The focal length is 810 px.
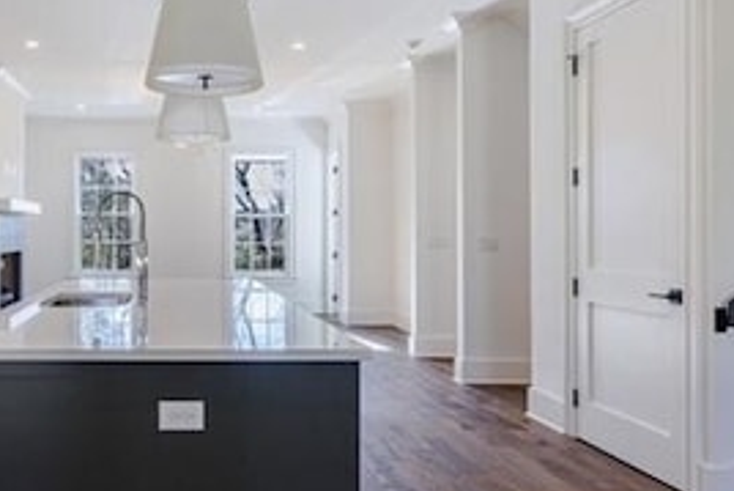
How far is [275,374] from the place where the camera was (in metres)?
2.24

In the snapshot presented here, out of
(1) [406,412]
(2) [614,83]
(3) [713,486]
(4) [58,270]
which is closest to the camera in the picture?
(3) [713,486]

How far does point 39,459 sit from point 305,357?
780mm

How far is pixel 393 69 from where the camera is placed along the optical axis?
8645 mm

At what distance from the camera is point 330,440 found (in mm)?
2294

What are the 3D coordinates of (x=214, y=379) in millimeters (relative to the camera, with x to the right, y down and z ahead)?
(-423, 370, 2214)

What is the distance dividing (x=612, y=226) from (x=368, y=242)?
18.7 feet

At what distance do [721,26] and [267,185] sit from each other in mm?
7839

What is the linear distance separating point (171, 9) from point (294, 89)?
7002mm

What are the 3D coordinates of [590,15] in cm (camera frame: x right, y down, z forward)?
(117, -127, 490)

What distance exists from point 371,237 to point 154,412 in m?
8.15

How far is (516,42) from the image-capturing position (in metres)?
6.89

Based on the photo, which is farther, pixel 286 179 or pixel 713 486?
pixel 286 179

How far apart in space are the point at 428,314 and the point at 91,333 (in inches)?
239

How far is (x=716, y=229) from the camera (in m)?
3.94

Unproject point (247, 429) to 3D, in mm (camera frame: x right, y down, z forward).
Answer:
(-336, 506, 2241)

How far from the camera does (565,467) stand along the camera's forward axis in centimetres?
458

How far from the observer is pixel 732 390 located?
398 centimetres

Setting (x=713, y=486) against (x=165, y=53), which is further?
(x=713, y=486)

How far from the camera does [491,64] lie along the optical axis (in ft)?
22.6

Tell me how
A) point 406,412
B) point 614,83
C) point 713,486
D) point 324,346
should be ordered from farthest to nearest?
1. point 406,412
2. point 614,83
3. point 713,486
4. point 324,346

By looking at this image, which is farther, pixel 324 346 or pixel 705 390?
pixel 705 390

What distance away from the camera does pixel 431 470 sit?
438 cm
